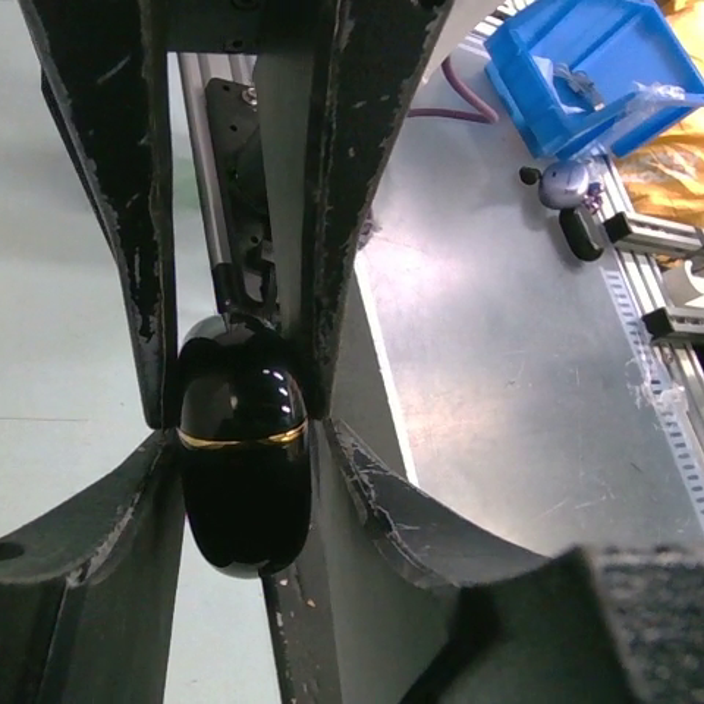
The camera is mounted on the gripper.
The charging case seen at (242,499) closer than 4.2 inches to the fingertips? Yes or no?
Yes
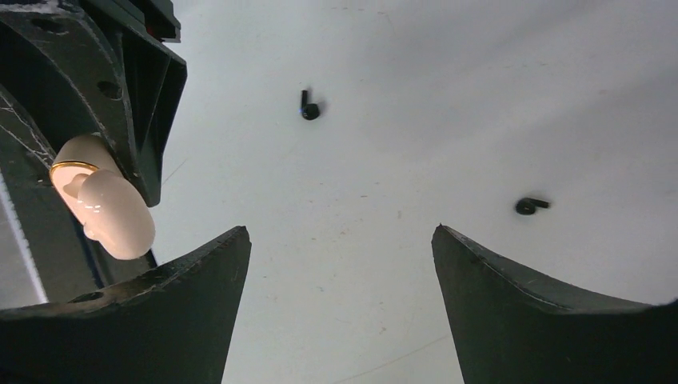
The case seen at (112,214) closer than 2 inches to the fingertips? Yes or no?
No
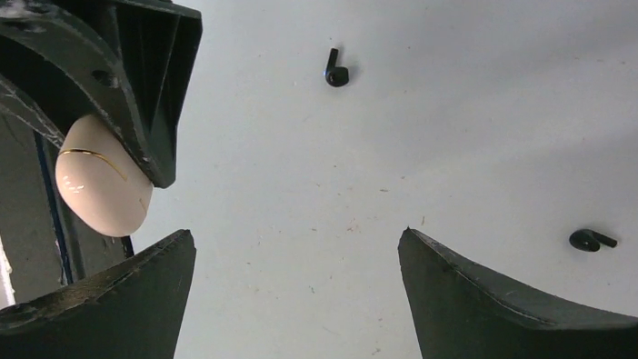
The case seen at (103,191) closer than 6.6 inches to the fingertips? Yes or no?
Yes
